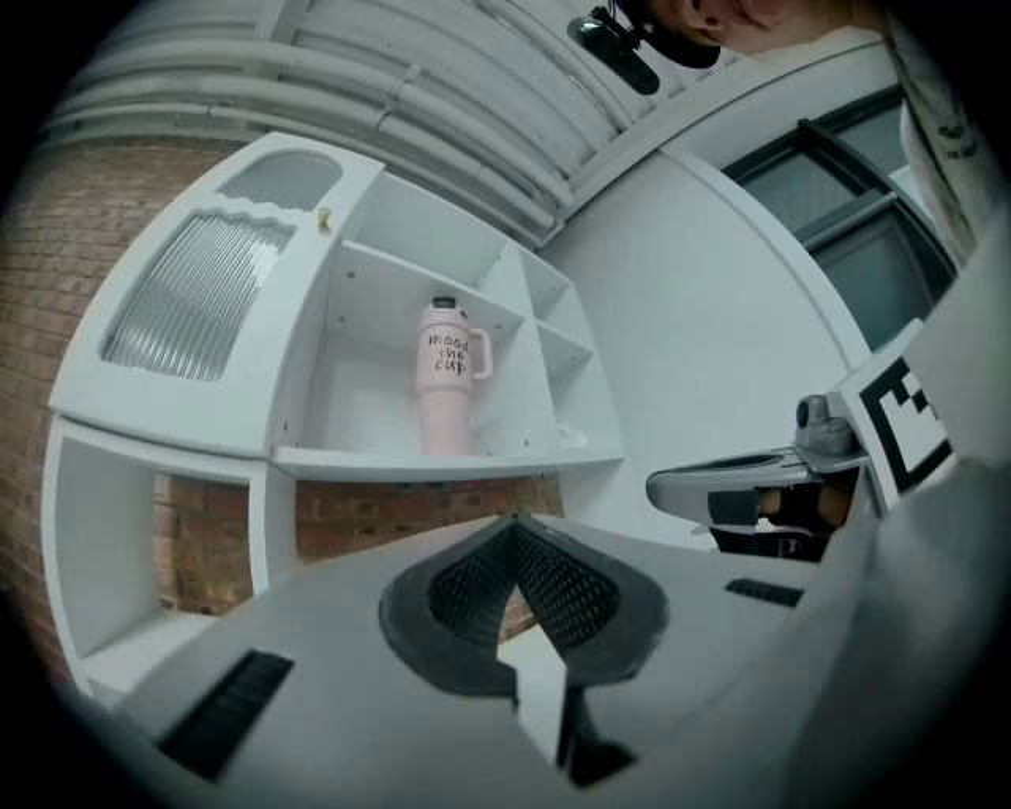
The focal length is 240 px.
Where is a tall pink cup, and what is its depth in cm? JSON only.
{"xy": [443, 380], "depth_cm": 33.0}
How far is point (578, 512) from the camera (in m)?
0.653
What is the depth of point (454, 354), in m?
0.351
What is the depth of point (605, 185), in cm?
108.8
